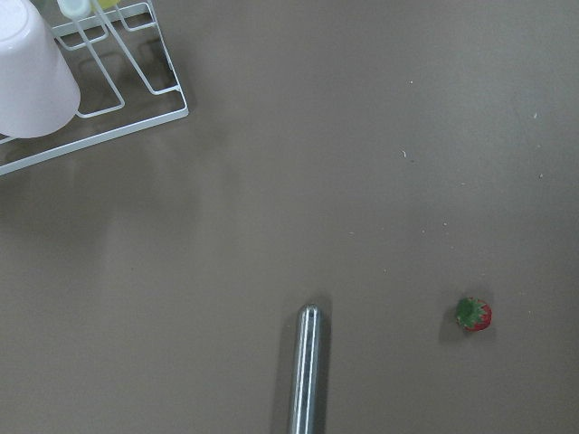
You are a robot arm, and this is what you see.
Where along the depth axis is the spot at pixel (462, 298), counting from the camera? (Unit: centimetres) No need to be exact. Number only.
42
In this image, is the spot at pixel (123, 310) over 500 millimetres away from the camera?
no
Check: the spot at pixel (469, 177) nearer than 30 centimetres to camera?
no
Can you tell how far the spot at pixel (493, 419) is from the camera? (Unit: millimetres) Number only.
396
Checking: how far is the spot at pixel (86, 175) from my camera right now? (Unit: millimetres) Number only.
410
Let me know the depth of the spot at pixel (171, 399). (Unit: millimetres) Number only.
372
